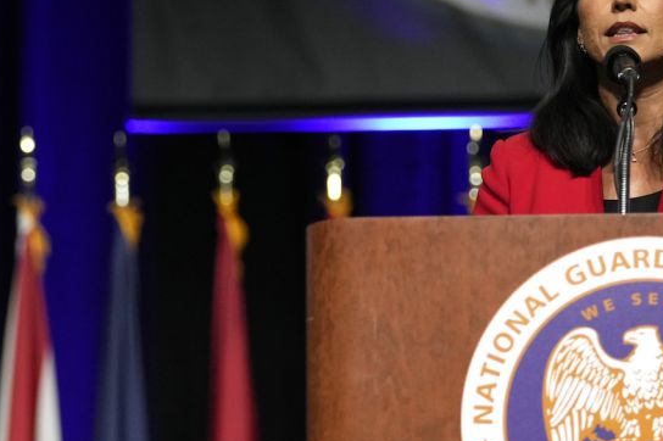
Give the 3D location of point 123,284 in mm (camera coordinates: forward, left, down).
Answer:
(10496, 528, 163)

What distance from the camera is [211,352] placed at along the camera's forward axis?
10.9 m

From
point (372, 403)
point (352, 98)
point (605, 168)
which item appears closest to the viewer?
point (372, 403)

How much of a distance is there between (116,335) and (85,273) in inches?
30.9

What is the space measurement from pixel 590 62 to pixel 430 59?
4.59 m

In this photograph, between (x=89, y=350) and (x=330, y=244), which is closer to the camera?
(x=330, y=244)

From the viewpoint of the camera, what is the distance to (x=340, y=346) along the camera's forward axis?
145 inches

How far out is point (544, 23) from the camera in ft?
32.2

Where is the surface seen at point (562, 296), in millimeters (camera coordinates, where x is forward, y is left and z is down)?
(3609, -201, 66)

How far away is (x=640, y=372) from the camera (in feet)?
11.6

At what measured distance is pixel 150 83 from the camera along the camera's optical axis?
32.6 feet

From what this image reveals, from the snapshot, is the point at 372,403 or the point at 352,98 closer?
the point at 372,403

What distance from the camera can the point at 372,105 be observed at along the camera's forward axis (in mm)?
9931

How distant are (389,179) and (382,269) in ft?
24.1

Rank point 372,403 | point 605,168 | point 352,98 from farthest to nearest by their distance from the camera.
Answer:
point 352,98 > point 605,168 > point 372,403

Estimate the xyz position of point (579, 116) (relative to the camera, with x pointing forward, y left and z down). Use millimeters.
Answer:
(5127, -307, -129)

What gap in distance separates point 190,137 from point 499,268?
7.46 meters

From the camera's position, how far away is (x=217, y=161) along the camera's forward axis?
1106 centimetres

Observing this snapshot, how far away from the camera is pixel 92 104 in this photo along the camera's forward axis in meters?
11.4

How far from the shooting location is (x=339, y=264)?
373 cm

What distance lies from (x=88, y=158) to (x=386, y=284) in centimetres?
766

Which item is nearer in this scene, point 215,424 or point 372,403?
point 372,403

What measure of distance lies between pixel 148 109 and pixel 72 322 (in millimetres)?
1395
